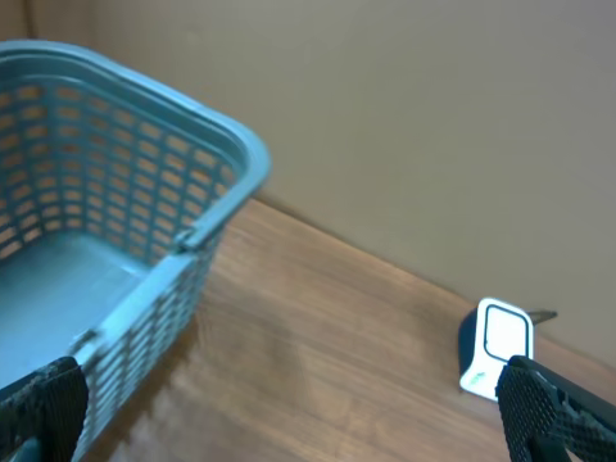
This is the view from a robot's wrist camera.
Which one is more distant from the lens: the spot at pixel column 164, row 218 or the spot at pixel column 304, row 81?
spot at pixel column 304, row 81
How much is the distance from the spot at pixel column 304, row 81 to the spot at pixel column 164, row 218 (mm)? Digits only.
290
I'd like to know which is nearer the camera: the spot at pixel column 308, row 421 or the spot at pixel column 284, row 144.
spot at pixel column 308, row 421
